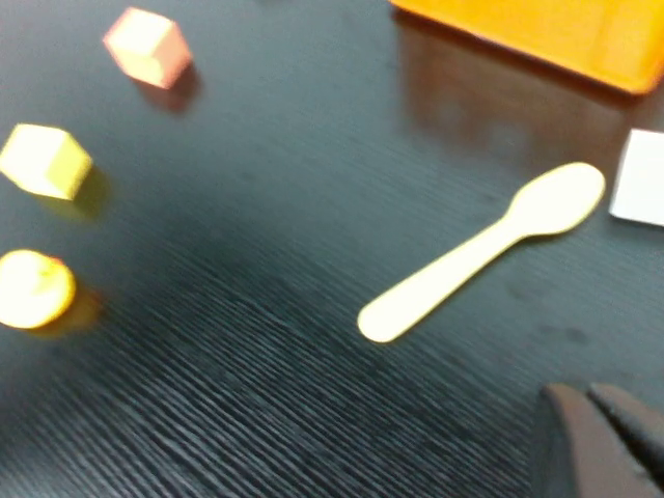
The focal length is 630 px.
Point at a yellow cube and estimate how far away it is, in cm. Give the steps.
Location: (43, 158)
Opposite edges: (28, 191), (62, 130)
Span in the image = √((62 − 28)² + (191 − 130)²) = 70 px
Actual span ≈ 5.2 cm
Distance from the camera = focal length × actual span ÷ span in the image = 630 × 5.2 ÷ 70 = 46.8 cm
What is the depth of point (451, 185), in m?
0.41
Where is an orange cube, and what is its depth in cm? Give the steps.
Location: (146, 44)
Opposite edges: (128, 73), (170, 20)
Span in the image = √((170 − 128)² + (73 − 20)²) = 68 px
Actual span ≈ 5.5 cm
Distance from the camera = focal length × actual span ÷ span in the image = 630 × 5.5 ÷ 68 = 51.0 cm
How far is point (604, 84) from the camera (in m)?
0.42
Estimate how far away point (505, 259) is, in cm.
38.2
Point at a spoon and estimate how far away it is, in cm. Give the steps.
Location: (558, 199)
Opposite edges: (358, 325), (601, 173)
Span in the image = √((601 − 358)² + (325 − 173)²) = 287 px
Actual span ≈ 17.5 cm
Distance from the camera = focal length × actual span ÷ span in the image = 630 × 17.5 ÷ 287 = 38.4 cm
